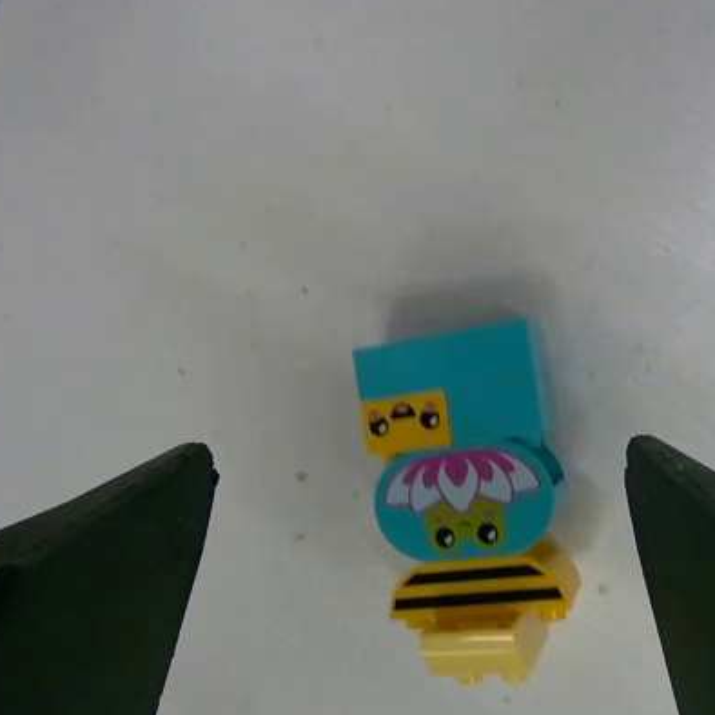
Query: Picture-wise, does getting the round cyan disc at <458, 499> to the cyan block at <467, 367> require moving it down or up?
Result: up
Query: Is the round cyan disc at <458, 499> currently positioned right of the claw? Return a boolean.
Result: True
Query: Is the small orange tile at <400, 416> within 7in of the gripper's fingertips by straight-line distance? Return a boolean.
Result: True
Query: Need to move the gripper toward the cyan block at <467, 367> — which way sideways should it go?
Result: right
